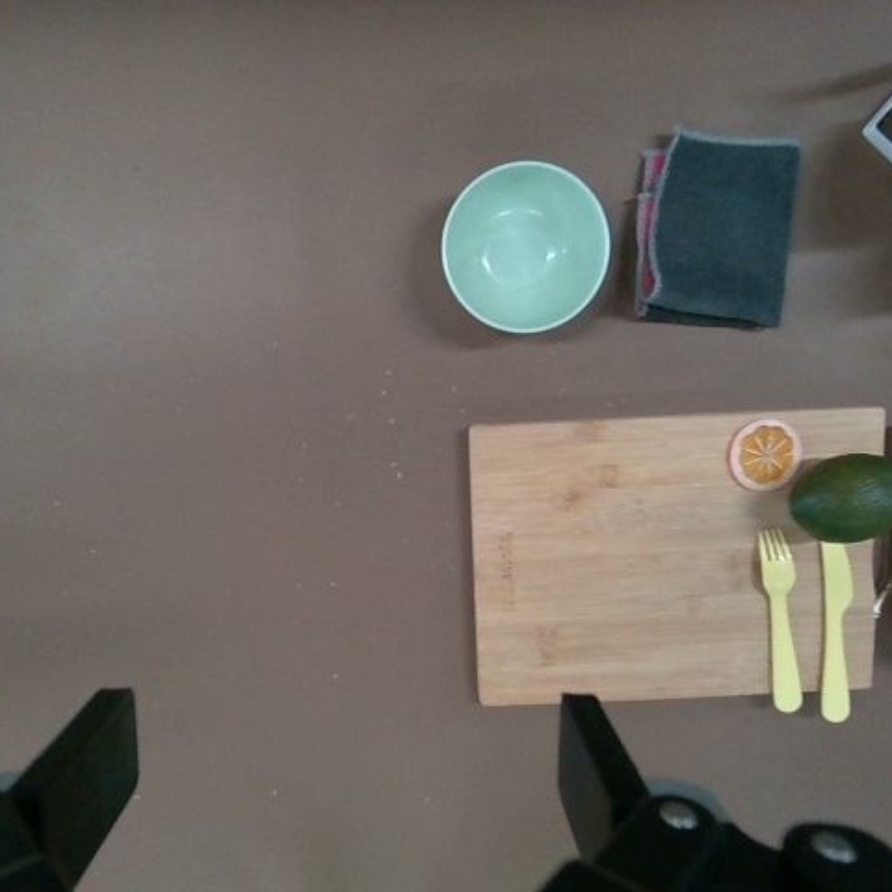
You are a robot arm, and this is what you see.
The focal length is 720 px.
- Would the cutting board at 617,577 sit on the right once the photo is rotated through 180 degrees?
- No
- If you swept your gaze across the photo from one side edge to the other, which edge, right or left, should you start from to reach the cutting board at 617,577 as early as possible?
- Right
